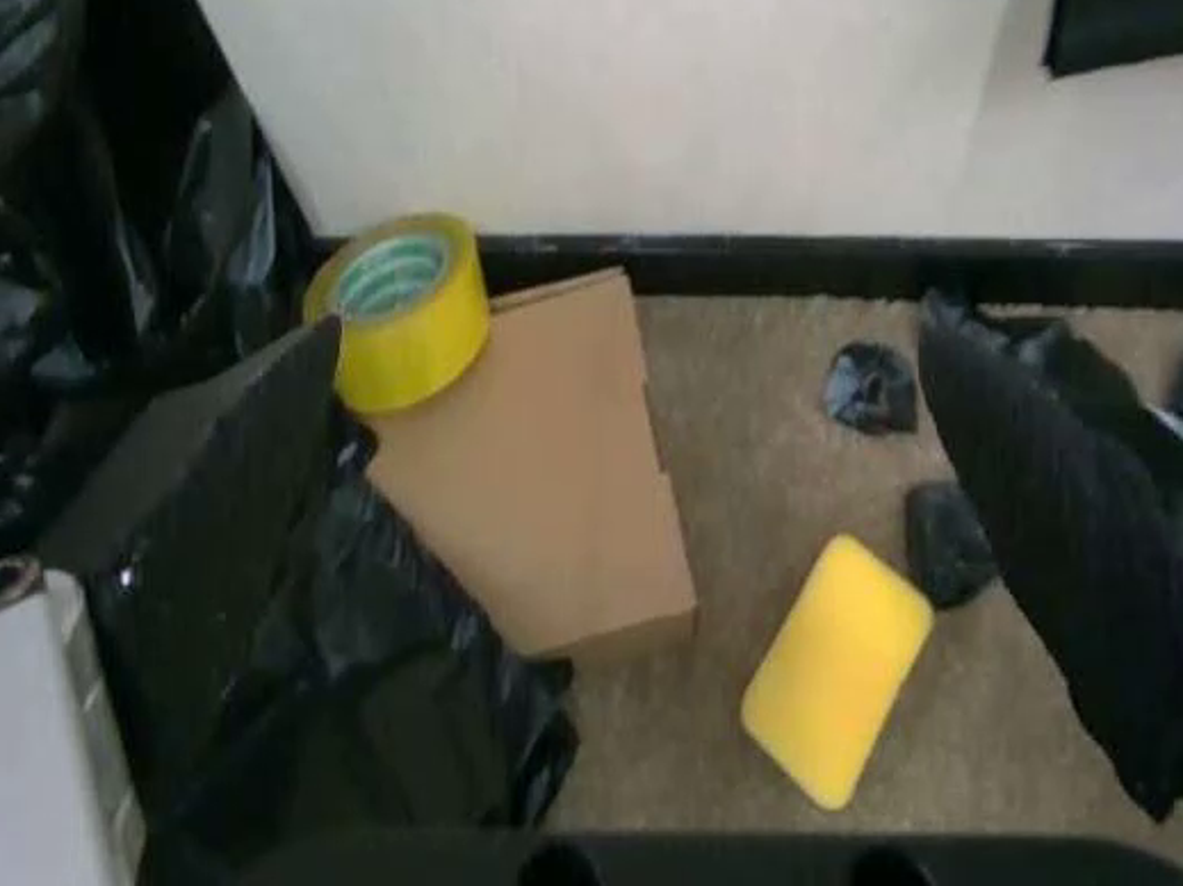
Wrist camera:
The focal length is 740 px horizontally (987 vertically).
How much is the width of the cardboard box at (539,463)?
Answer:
16.7 cm
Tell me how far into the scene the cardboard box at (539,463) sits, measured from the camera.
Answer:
47.0 cm
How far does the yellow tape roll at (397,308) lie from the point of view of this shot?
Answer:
46.2 cm
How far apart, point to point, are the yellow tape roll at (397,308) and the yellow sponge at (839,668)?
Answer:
31.2 cm
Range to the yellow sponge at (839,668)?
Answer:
42.7 cm
